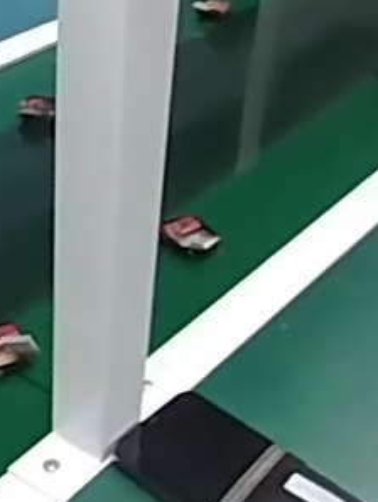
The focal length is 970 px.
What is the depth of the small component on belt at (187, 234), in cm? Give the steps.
Edge pixels: (161, 236), (220, 236)
Actual span ~ 4.7 cm
Apparent span = 220 - 161 = 59 px
Distance = focal length * actual span / apparent span = 970 * 4.7 / 59 = 77.3 cm
